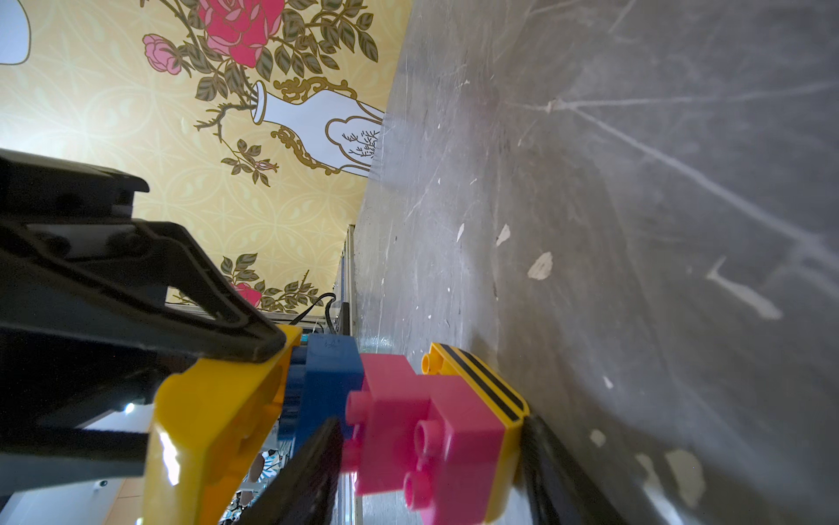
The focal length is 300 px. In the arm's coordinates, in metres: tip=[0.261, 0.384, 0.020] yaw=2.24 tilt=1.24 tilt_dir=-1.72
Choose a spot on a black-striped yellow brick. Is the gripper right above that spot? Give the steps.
Black-striped yellow brick: at (481, 382)
Going straight down, the gripper lands at: (431, 432)
Gap right in the picture ≈ -0.006 m, after correcting for the viewing angle (in raw pixels, the point is right of the landing spot)
Gap up in the picture ≈ 0.014 m
Picture right, in the arm's axes = (cos(yaw), sin(yaw)) = (cos(2.24), sin(2.24)) = (-0.620, 0.784)
Picture up, in the arm's axes = (-sin(yaw), cos(yaw)) = (-0.784, -0.620)
Move = gap right · picture right + gap up · picture up = -0.006 · (-0.620, 0.784) + 0.014 · (-0.784, -0.620) = (-0.007, -0.013) m
New position = tip + move = (0.261, 0.384) + (-0.007, -0.013) = (0.254, 0.371) m
Length of the move = √((-0.007)² + (-0.013)²) = 0.015 m
Lined up (within 0.02 m)? 0.015 < 0.02, so yes
